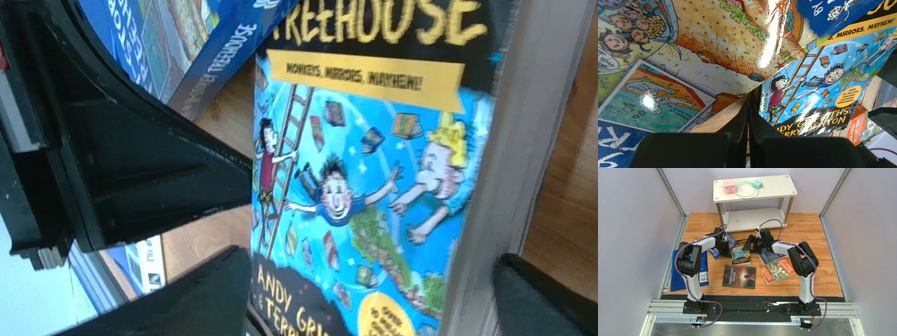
Q: how far ahead along the gripper direction is the teal cartoon book located at (371, 182)
[mm] No need to be exact. Answer in JSON.
A: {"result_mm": 25}
